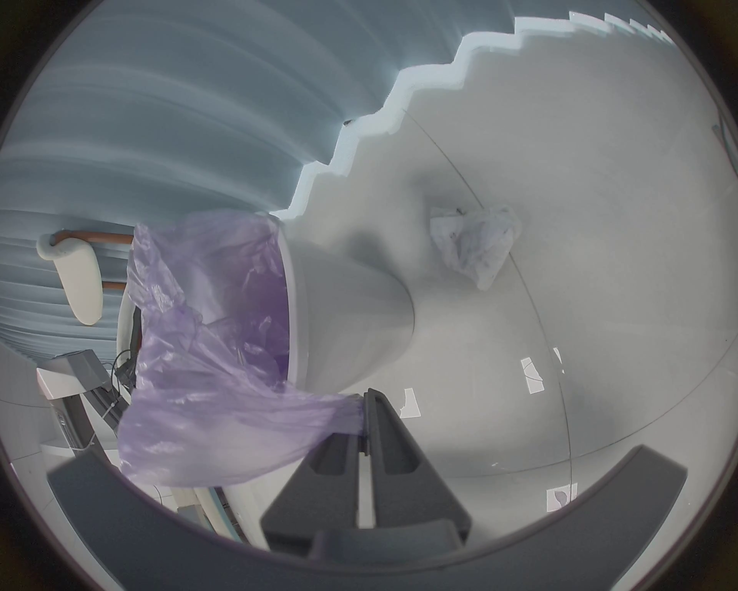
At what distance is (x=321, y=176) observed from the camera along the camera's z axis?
50.1cm

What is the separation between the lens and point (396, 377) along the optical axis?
1.102ft

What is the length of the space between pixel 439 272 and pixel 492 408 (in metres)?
0.220

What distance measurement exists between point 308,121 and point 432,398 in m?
0.594

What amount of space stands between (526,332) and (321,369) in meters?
0.258

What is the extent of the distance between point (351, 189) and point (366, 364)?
1.250 feet

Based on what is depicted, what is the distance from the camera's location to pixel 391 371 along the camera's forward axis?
34.4cm

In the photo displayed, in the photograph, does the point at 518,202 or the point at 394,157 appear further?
the point at 394,157

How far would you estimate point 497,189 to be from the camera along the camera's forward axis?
0.244 metres

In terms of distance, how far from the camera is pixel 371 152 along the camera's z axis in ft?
1.296

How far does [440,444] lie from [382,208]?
0.439 meters

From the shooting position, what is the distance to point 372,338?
0.703ft

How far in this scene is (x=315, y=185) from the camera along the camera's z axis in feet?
1.692

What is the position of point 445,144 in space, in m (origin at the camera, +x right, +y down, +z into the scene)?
(0.140, -0.270, 0.293)

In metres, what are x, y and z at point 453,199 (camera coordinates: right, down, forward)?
(0.140, -0.156, 0.291)

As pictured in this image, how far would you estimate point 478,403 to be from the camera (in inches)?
9.71

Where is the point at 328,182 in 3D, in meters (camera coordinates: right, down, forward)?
(-0.103, -0.298, 0.480)

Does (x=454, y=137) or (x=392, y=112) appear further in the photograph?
(x=392, y=112)

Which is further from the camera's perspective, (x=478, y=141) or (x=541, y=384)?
(x=478, y=141)

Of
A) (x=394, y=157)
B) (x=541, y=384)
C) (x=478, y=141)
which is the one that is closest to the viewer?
(x=541, y=384)

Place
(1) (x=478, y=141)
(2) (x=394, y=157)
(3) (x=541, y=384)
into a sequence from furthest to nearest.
1. (2) (x=394, y=157)
2. (1) (x=478, y=141)
3. (3) (x=541, y=384)

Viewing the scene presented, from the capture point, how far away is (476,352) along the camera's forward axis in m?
0.260

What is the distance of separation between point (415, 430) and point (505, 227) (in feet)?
1.097
